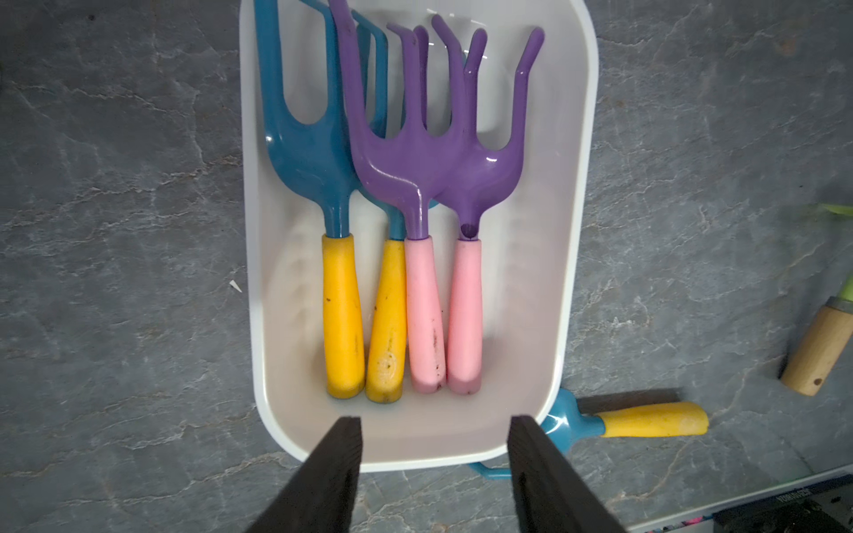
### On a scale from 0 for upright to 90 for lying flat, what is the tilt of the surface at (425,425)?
9 degrees.

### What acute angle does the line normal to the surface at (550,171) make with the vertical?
82 degrees.

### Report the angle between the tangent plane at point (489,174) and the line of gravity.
78 degrees.

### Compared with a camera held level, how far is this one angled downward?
76 degrees.

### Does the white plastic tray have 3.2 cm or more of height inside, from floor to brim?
Yes.

